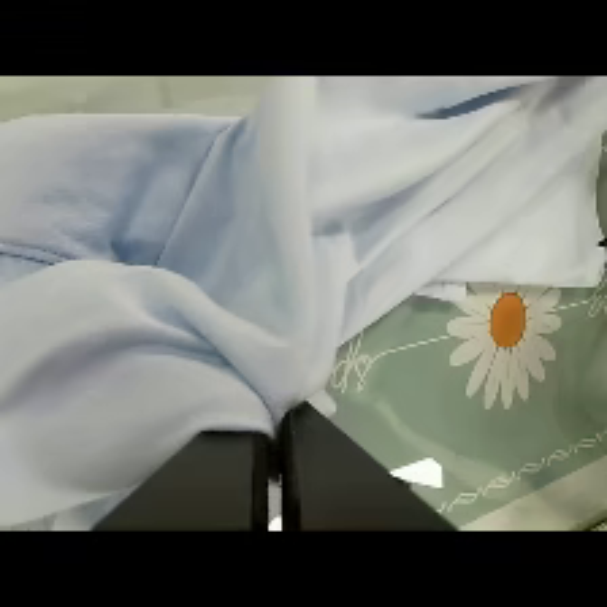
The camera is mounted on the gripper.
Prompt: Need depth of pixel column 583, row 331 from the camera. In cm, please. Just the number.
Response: 49.6

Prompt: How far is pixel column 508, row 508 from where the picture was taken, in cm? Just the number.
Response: 46.5

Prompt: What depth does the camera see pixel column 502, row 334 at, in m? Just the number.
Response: 0.444

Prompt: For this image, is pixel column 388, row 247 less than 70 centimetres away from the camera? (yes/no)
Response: Yes

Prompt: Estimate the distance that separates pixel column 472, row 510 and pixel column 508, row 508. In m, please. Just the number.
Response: 0.040

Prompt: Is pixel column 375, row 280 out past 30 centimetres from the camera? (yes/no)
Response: Yes

